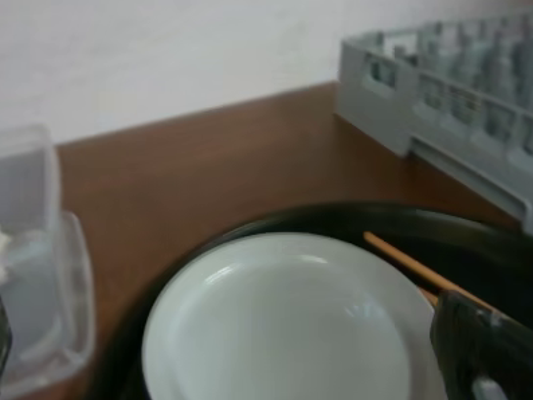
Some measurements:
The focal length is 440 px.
the plate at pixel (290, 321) offset above or below gripper aim (wrist camera): down by 162 millimeters
depth at the plate: 305 millimeters
the plate left or right of hand: right
